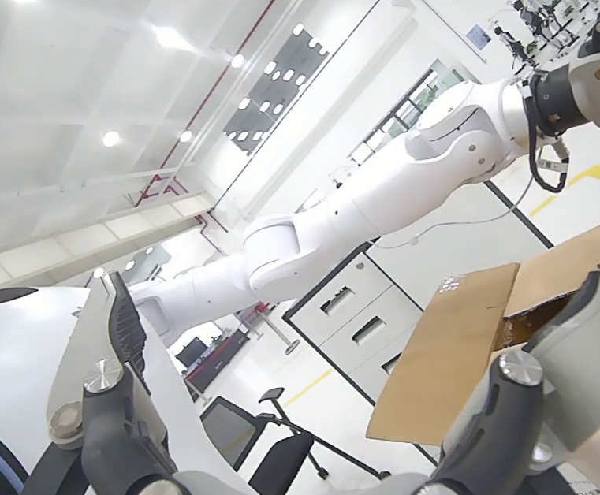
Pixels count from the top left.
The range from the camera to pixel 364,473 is 168.1 cm.
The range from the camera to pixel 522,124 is 35.4 cm.
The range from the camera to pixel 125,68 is 414.4 cm.
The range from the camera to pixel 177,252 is 560.1 cm.
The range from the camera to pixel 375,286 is 102.8 cm.
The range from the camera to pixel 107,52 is 386.8 cm.
